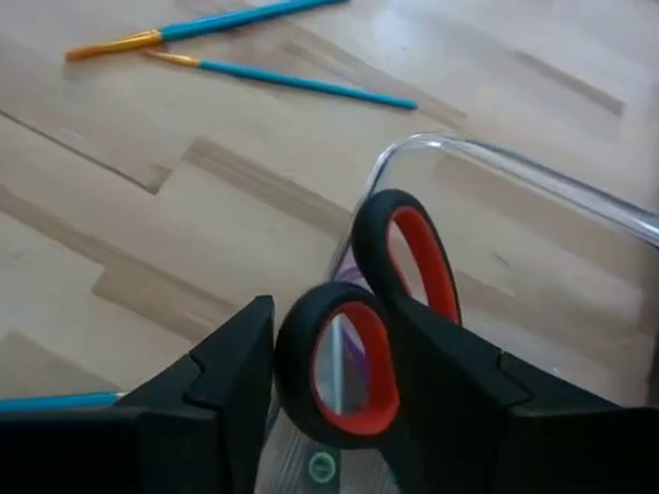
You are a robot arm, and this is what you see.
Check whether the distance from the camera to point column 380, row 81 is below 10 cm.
No
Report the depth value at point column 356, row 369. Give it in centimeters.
21 cm
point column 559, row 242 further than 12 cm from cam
Yes
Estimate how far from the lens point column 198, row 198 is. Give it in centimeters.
23 cm
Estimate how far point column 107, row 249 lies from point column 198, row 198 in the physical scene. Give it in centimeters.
5 cm
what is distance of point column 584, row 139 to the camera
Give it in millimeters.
304 mm
